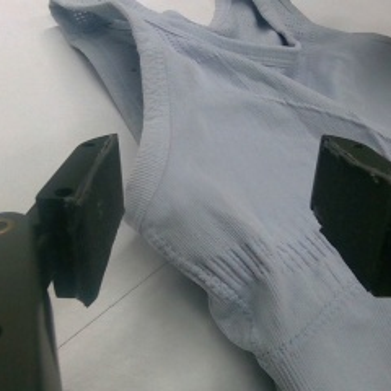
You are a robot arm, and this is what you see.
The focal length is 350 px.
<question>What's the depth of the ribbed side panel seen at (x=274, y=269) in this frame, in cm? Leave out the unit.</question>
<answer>16.6</answer>
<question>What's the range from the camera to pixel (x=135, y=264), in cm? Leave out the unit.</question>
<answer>17.7</answer>
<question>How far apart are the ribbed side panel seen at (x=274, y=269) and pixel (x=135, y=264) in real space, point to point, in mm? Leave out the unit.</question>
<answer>68</answer>
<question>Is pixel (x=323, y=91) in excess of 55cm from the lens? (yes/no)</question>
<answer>No</answer>
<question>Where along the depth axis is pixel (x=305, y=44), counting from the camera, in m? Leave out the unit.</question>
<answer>0.311</answer>
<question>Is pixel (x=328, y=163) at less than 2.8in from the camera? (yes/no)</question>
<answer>No</answer>
